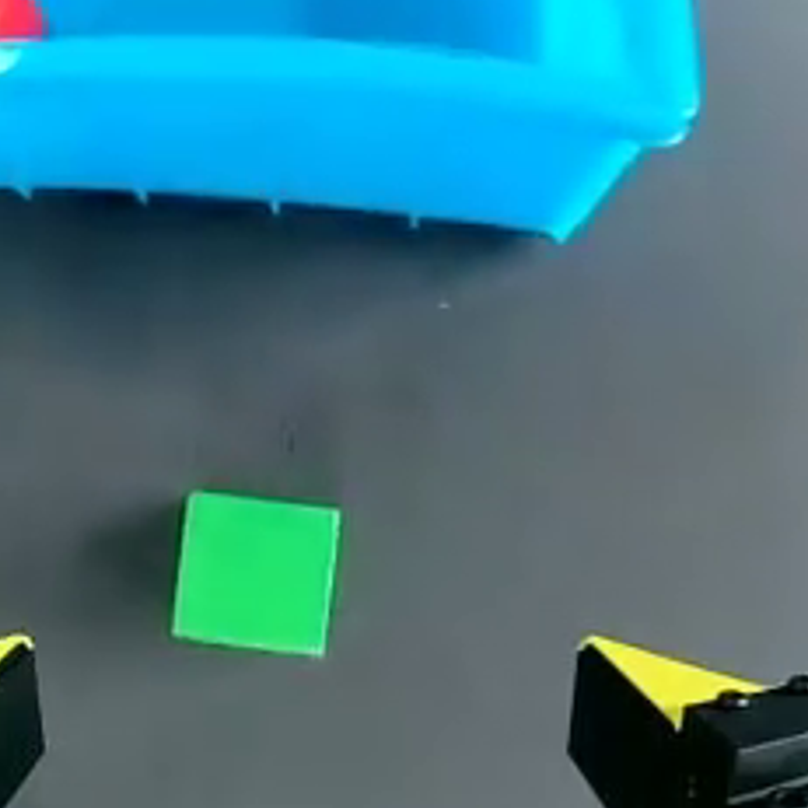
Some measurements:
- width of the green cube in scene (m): 0.03
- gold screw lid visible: no
